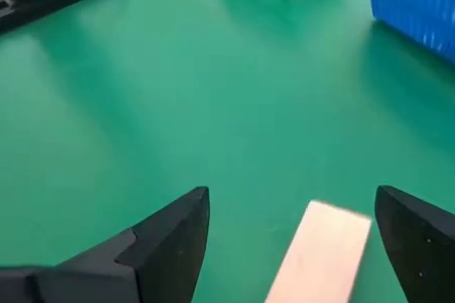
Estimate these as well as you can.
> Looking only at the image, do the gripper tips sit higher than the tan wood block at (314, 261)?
yep
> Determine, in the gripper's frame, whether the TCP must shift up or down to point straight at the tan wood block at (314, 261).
down
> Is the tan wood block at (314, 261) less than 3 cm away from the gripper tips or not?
nope
